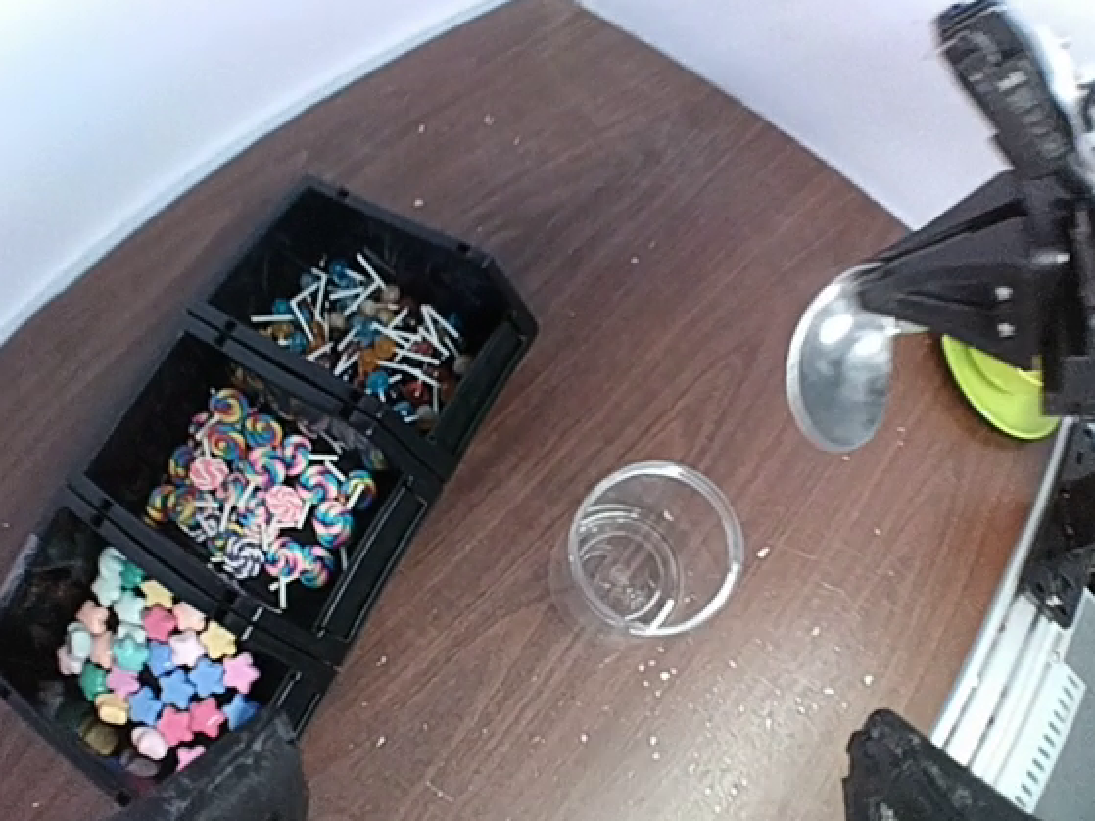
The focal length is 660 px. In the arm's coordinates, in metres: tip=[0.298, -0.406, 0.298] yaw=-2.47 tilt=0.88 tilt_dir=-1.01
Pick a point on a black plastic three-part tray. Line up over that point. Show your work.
Black plastic three-part tray: pixel (298, 635)
Going straight down, the gripper lands at: (504, 722)
Offset right in the picture ≈ -0.108 m
Offset up in the picture ≈ 0.036 m
Picture right, in the arm's axes = (cos(yaw), sin(yaw)) = (cos(-2.47), sin(-2.47)) = (-0.783, -0.622)
Picture up, in the arm's axes = (-sin(yaw), cos(yaw)) = (0.622, -0.783)
Move = offset right × picture right + offset up × picture up = -0.108 × (-0.783, -0.622) + 0.036 × (0.622, -0.783) = (0.107, 0.039) m
New position = tip + move = (0.298, -0.406) + (0.107, 0.039) = (0.405, -0.367) m
Distance to move = √(0.107² + 0.039²) = 0.114 m
Lined up to begin with (within 0.02 m)? 0.114 ≥ 0.02, so no
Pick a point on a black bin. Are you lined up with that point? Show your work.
Black bin: pixel (324, 224)
Going straight down, the gripper lands at: (504, 722)
Offset right in the picture ≈ -0.139 m
Offset up in the picture ≈ 0.296 m
Picture right, in the arm's axes = (cos(yaw), sin(yaw)) = (cos(-2.47), sin(-2.47)) = (-0.783, -0.622)
Picture up, in the arm's axes = (-sin(yaw), cos(yaw)) = (0.622, -0.783)
Move = offset right × picture right + offset up × picture up = -0.139 × (-0.783, -0.622) + 0.296 × (0.622, -0.783) = (0.293, -0.145) m
New position = tip + move = (0.298, -0.406) + (0.293, -0.145) = (0.591, -0.551) m
Distance to move = √(0.293² + (-0.145)²) = 0.327 m
Lined up (within 0.02 m)? 0.327 ≥ 0.02, so no
